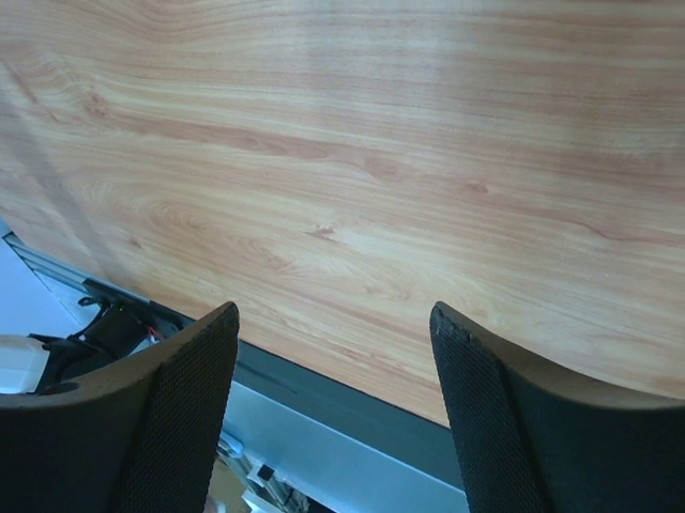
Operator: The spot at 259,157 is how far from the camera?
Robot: The depth is 0.255 m.
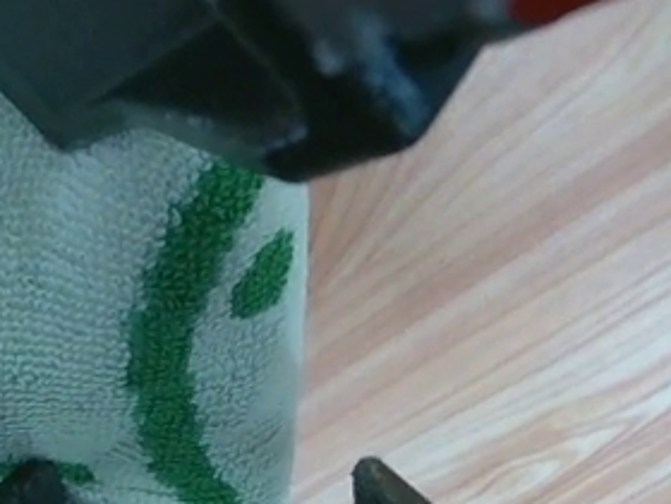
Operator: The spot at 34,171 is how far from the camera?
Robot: The depth is 0.107 m.
